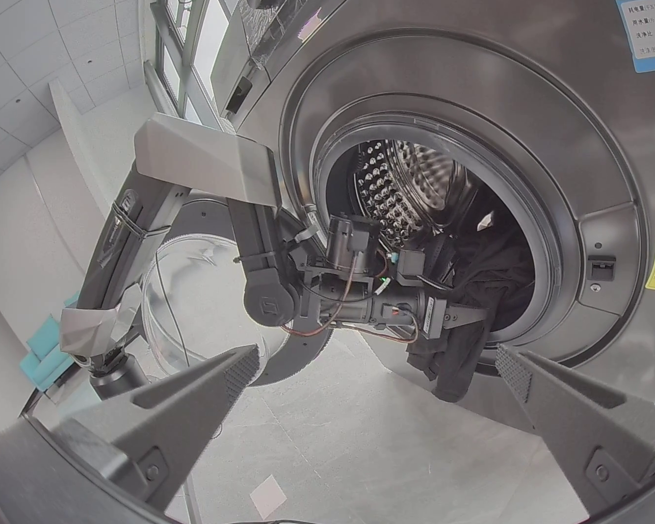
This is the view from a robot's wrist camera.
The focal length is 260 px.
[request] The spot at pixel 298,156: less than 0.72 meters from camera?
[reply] Yes.
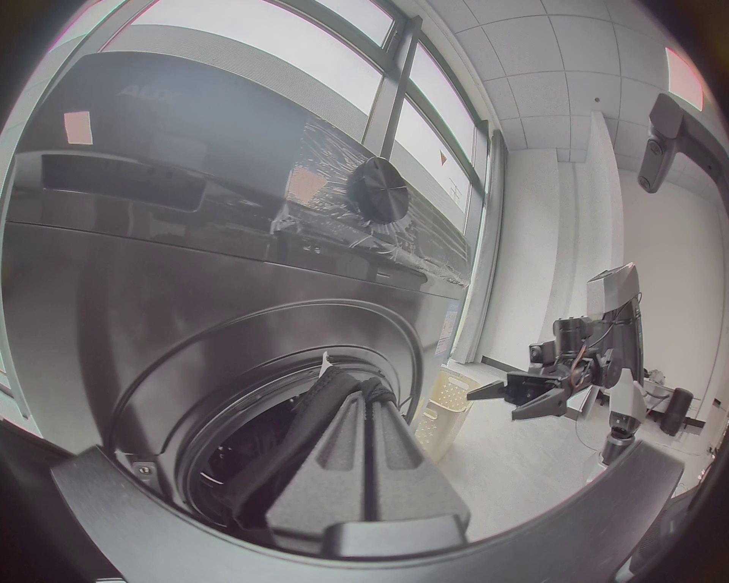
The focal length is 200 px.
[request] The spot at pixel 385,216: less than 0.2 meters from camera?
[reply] Yes.
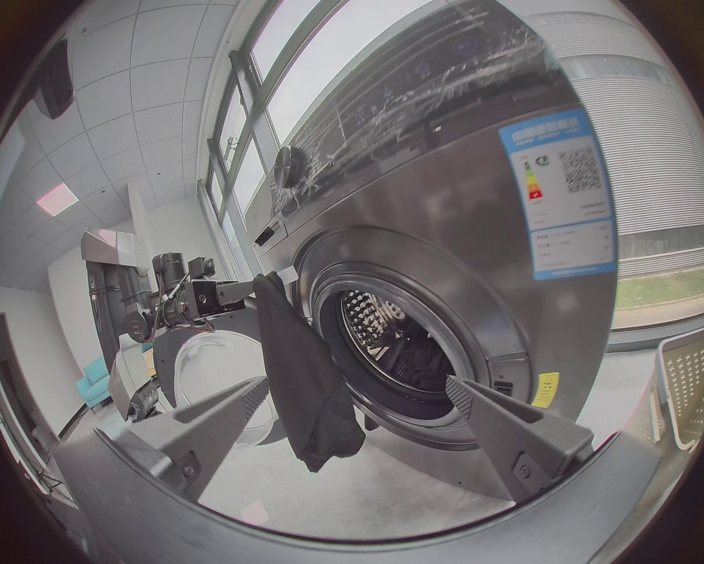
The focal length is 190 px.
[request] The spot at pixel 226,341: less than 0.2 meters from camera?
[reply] No.
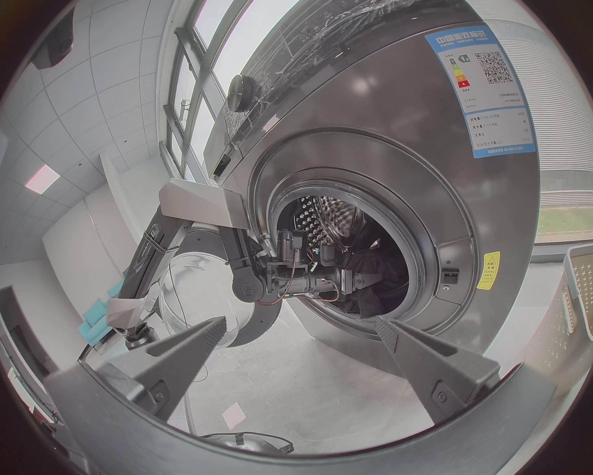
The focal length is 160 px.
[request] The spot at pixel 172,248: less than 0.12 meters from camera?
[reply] No.
